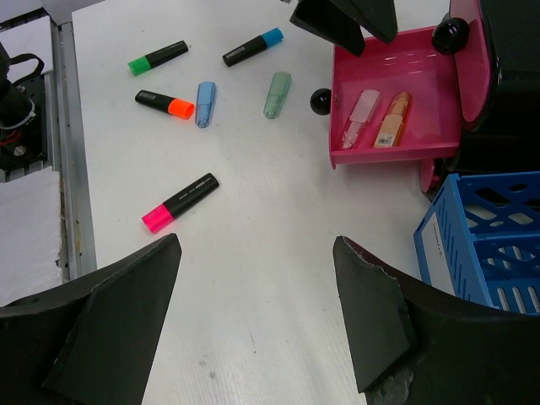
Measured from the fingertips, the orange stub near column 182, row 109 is 40.1 cm away.
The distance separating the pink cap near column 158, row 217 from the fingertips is 29.1 cm.
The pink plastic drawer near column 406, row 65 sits 34.9 cm from the gripper's fingertips.
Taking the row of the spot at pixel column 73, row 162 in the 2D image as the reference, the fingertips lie below it.
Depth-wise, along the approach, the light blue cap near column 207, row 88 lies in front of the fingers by 37.9 cm.
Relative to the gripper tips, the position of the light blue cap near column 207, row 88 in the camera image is higher.
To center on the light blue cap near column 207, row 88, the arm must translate left.
